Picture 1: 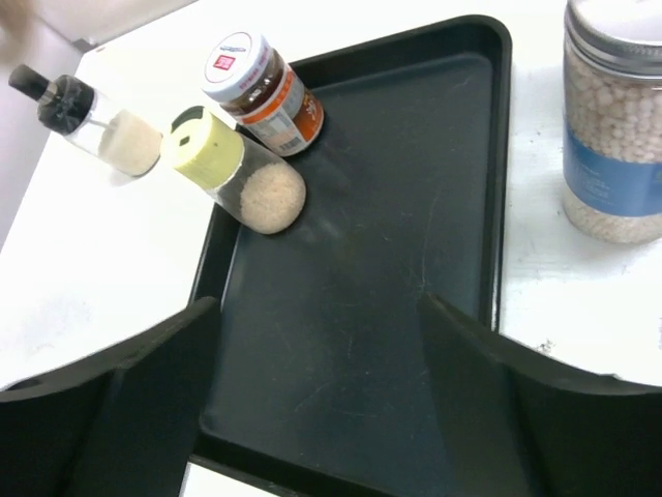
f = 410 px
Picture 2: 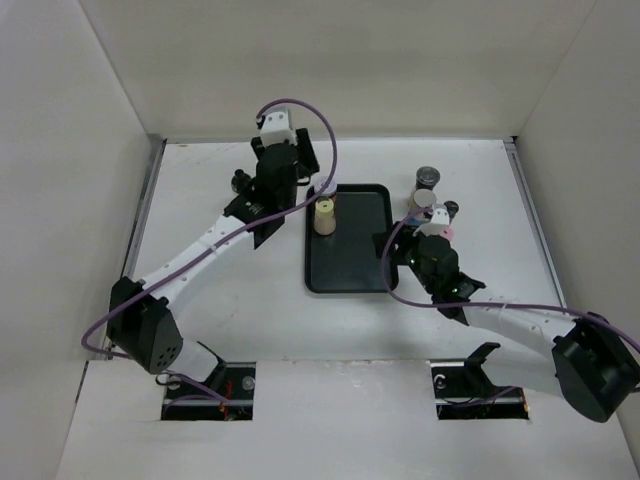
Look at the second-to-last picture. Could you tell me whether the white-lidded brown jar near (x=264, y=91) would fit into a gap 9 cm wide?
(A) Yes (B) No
(A) Yes
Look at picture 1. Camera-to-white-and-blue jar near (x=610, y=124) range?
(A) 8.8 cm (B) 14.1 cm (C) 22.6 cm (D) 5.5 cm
(B) 14.1 cm
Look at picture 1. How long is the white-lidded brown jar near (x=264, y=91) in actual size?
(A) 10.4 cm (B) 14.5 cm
(A) 10.4 cm
